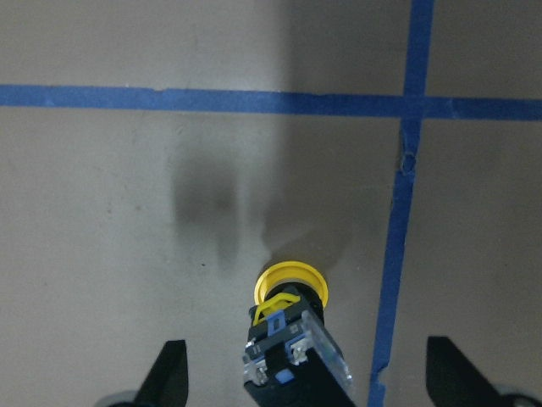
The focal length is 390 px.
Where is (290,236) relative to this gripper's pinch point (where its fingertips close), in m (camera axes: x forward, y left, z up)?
(0.043, 0.004, 0.041)

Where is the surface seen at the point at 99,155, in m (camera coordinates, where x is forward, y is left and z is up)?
(0.191, 0.084, 0.024)

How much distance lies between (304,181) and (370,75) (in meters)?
0.058

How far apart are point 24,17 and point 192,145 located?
90 mm

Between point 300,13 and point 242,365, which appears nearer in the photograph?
point 300,13

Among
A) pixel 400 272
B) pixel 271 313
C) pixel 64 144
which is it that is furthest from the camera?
pixel 400 272

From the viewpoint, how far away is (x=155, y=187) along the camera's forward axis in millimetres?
196

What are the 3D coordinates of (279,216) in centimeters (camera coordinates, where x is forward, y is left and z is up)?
(20.0, -0.3, -0.6)

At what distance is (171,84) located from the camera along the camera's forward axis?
0.594ft

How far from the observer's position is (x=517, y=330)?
0.725ft

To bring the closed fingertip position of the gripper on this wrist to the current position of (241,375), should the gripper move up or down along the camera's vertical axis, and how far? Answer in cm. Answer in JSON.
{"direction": "down", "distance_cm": 4.2}

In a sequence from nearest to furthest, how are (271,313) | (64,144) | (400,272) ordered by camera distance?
(271,313) < (64,144) < (400,272)

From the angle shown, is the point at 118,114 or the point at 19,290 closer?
the point at 118,114

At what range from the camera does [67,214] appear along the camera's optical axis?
20.0 cm

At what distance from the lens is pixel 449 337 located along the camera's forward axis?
0.222 m

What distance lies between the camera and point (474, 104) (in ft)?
0.605

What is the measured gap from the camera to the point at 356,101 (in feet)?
0.603

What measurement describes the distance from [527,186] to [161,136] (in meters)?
0.182

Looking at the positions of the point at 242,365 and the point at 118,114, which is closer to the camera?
the point at 118,114

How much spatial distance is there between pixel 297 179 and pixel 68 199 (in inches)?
4.55

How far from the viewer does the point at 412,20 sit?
0.174m

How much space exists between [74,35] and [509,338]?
10.78 inches

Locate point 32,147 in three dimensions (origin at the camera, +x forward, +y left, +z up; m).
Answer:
(0.189, 0.116, 0.028)

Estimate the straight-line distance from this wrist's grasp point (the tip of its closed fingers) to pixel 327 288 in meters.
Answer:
0.055

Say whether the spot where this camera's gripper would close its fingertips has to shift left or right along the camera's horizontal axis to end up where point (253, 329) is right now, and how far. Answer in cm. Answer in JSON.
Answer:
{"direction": "left", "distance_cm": 2.1}

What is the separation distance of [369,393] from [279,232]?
115 millimetres

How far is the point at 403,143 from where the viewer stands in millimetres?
190
